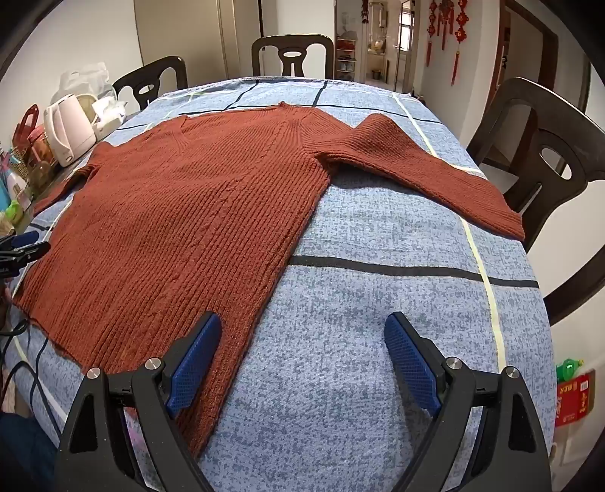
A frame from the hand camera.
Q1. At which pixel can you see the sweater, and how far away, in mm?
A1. (181, 211), 156 mm

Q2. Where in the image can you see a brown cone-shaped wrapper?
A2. The camera can't see the brown cone-shaped wrapper from here.

